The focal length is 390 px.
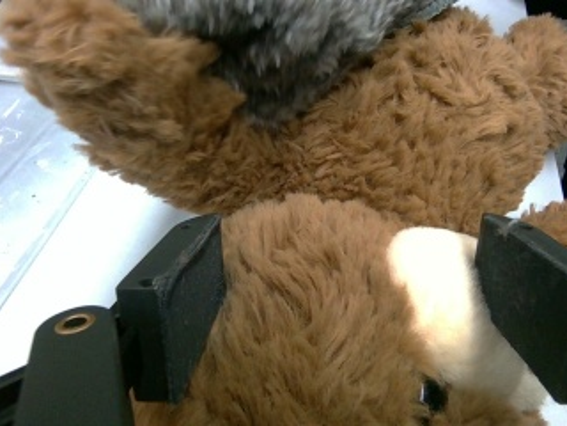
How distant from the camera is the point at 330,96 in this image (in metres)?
0.151

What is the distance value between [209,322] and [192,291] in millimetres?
14

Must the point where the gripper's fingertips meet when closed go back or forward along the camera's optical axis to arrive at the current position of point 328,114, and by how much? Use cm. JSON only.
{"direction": "forward", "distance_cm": 3.9}

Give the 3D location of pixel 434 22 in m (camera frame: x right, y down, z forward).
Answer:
(0.064, -0.080, 0.156)

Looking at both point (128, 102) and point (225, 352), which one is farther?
point (128, 102)

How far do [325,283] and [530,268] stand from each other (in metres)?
0.046

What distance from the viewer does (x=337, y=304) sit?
3.69 inches

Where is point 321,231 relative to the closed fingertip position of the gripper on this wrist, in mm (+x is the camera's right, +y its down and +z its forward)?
(-8, -2, 1)

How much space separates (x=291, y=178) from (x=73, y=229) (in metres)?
0.167

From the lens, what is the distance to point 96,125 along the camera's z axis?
0.447ft

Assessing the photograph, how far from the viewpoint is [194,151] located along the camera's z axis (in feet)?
0.480

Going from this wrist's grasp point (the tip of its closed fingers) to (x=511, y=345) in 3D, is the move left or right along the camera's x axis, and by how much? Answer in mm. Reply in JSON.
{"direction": "right", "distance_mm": 35}

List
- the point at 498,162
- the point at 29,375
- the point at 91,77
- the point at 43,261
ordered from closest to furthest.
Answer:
1. the point at 29,375
2. the point at 91,77
3. the point at 498,162
4. the point at 43,261

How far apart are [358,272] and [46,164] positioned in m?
0.269

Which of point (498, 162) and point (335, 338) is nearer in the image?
point (335, 338)

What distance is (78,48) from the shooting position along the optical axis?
0.119 m

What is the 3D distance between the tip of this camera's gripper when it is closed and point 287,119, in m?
0.060

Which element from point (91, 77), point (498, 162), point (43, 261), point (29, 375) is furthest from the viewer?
point (43, 261)

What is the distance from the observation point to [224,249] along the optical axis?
113 mm

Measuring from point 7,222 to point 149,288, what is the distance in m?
0.246

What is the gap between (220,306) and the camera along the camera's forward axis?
0.322 feet

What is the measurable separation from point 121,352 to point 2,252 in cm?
23.3

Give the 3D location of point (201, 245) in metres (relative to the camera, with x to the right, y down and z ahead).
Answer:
(-0.018, 0.007, 0.086)

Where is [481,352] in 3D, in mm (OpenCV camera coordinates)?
(47, 33, 87)

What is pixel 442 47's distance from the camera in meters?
0.151

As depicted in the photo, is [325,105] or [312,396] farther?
[325,105]

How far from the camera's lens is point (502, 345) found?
8.7cm
